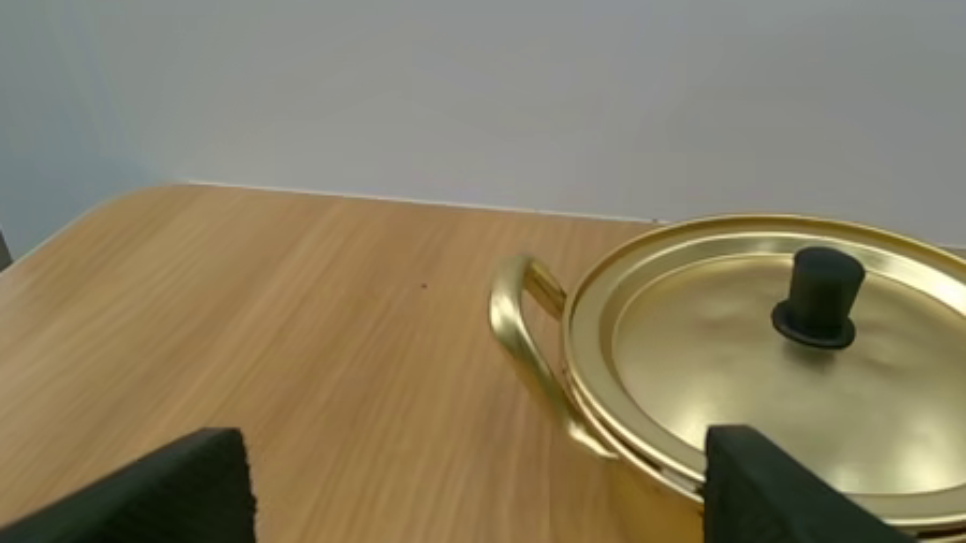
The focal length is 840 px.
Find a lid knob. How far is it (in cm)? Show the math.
Pixel: (814, 314)
Opposite edges: (806, 344), (837, 253)
Span in pixels = sqrt((837 - 806)^2 + (344 - 253)^2) = 96 px
Actual span ≈ 3.0 cm
Depth = focal length * actual span / span in pixels = 840 * 3.0 / 96 = 26.2 cm
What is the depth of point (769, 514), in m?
0.088
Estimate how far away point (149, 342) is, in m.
0.381
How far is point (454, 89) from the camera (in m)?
0.478
